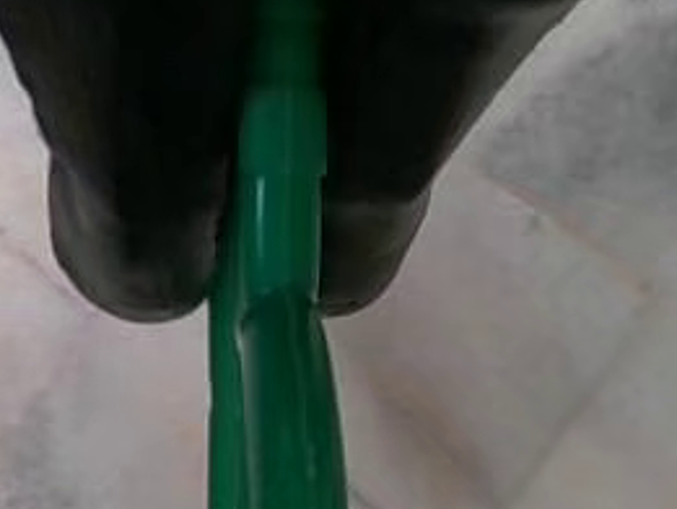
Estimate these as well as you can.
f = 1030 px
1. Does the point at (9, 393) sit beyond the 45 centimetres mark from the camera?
Yes.
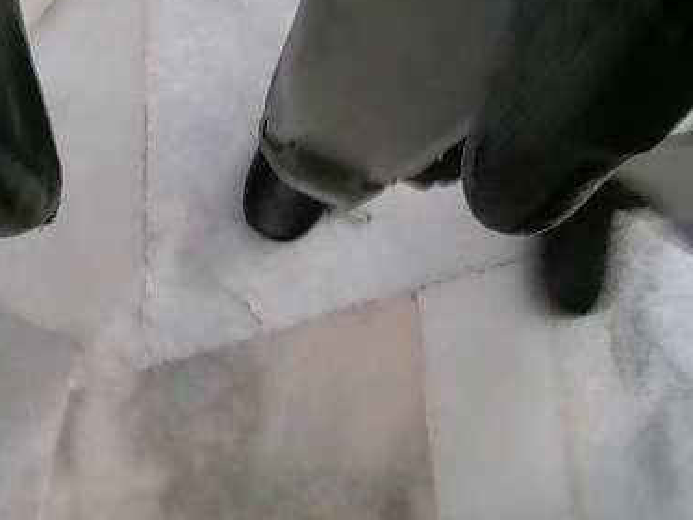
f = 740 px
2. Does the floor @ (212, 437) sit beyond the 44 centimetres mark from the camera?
Yes.
